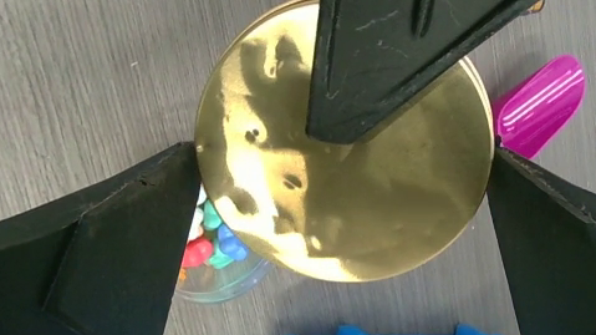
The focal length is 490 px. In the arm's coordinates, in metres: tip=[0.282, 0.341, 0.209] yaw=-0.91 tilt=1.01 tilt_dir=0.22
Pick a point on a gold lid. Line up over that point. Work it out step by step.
Gold lid: pixel (366, 211)
Where the gripper would land: (341, 158)
Offset right in the image ≈ -0.002 m
Offset up in the image ≈ -0.014 m
Image right, in the arm's axes = (cos(yaw), sin(yaw)) = (cos(-0.91), sin(-0.91)) = (0.614, -0.790)
Image up, in the arm's axes = (-sin(yaw), cos(yaw)) = (0.790, 0.614)
Move = offset right × image right + offset up × image up = -0.002 × (0.614, -0.790) + (-0.014) × (0.790, 0.614) = (-0.012, -0.007) m
Target = tip + move = (0.282, 0.341) + (-0.012, -0.007) = (0.270, 0.334) m
Distance to move = √((-0.012)² + (-0.007)²) = 0.014 m
Already lined up (within 0.02 m)? 0.014 < 0.02, so yes
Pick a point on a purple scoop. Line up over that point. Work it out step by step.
Purple scoop: pixel (531, 112)
Where the gripper would land: (341, 158)
Offset right in the image ≈ 0.298 m
Offset up in the image ≈ 0.005 m
Image right, in the arm's axes = (cos(yaw), sin(yaw)) = (cos(-0.91), sin(-0.91)) = (0.614, -0.790)
Image up, in the arm's axes = (-sin(yaw), cos(yaw)) = (0.790, 0.614)
Move = offset right × image right + offset up × image up = 0.298 × (0.614, -0.790) + 0.005 × (0.790, 0.614) = (0.187, -0.232) m
Target = tip + move = (0.282, 0.341) + (0.187, -0.232) = (0.469, 0.109) m
Distance to move = √(0.187² + (-0.232)²) = 0.298 m
Already lined up (within 0.02 m)? 0.298 ≥ 0.02, so no
